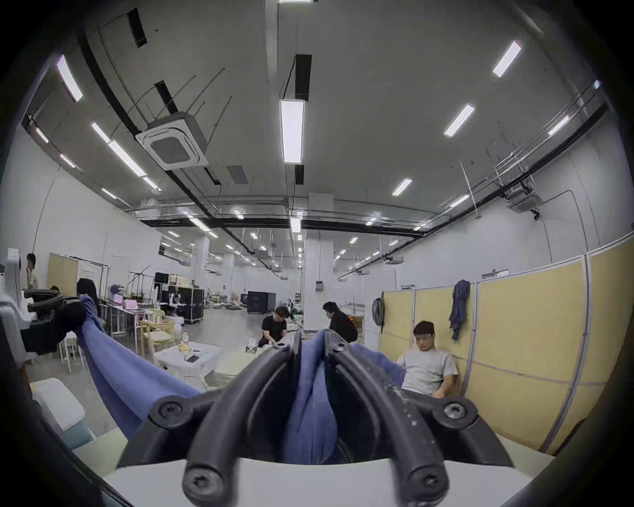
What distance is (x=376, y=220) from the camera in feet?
22.185

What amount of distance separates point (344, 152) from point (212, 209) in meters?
4.784

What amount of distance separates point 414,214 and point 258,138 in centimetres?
655.0

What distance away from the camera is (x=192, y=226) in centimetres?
579.3

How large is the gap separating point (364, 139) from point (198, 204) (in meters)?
4.926

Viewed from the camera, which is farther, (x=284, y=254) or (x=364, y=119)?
(x=284, y=254)

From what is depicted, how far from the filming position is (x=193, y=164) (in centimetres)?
247.3

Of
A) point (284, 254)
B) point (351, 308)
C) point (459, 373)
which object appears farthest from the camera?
point (284, 254)

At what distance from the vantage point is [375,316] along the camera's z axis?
115.52 inches

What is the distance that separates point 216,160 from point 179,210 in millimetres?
2556

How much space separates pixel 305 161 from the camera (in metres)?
5.344

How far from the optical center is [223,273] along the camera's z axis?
714.8 cm

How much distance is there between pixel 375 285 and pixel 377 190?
4.417m

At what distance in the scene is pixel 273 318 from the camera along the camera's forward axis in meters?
2.986

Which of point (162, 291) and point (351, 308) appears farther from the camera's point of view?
point (351, 308)

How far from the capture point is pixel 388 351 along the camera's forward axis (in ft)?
8.105

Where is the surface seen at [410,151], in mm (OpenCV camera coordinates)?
(2671, -2949, 4438)

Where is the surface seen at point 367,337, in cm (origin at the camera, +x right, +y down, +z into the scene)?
(101.4, 169.5, 347.3)

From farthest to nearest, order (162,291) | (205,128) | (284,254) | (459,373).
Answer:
(284,254) > (162,291) > (205,128) > (459,373)

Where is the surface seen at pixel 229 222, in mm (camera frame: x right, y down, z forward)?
(-2959, -1049, 5857)

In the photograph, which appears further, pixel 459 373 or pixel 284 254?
pixel 284 254

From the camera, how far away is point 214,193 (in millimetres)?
6727

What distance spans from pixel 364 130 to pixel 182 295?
7334 mm
